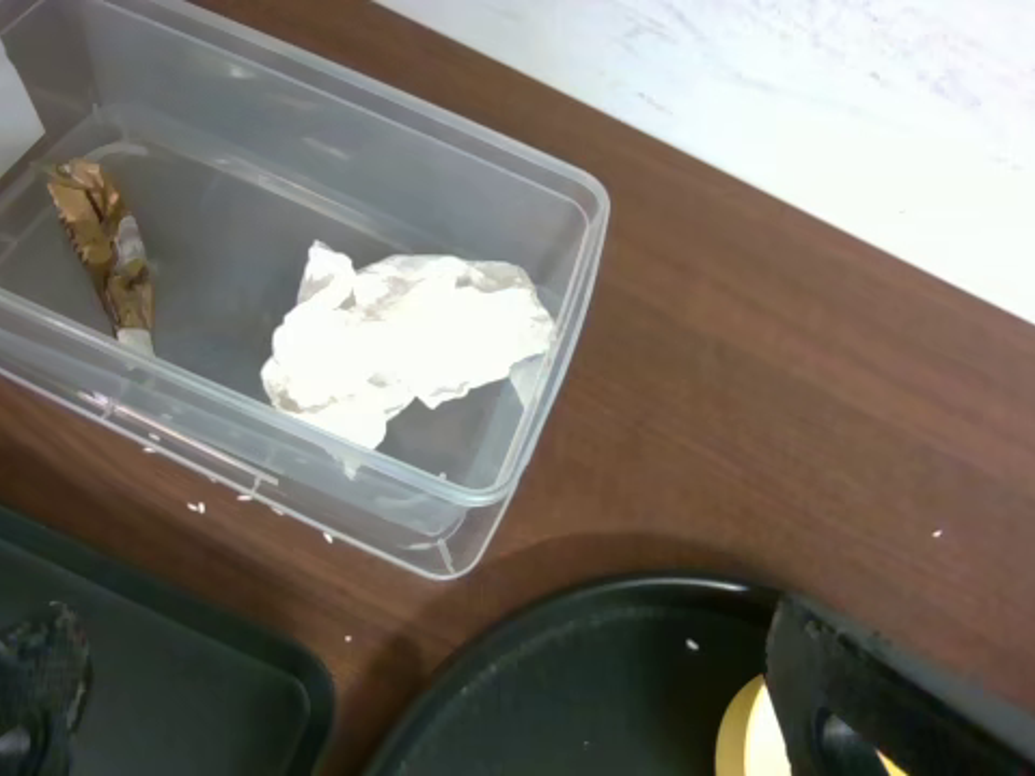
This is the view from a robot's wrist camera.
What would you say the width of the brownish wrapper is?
35 millimetres
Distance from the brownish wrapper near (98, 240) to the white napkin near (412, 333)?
184 millimetres
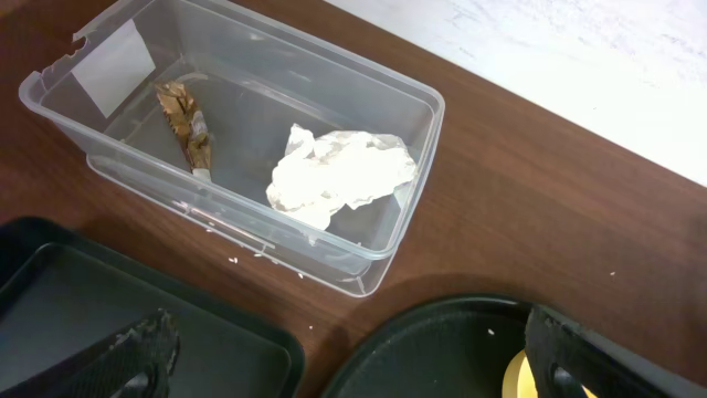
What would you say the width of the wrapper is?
35 millimetres
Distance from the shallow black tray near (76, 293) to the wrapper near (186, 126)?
185 millimetres
